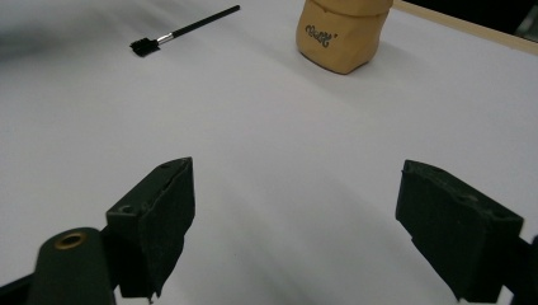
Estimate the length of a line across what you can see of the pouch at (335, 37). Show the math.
Real span ≈ 8.1 cm
Edges: (296, 37), (378, 37)
Span in the image = 378 − 296 = 82 px
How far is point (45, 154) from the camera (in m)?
0.209
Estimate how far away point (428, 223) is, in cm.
8.2
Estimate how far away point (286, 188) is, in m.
0.189
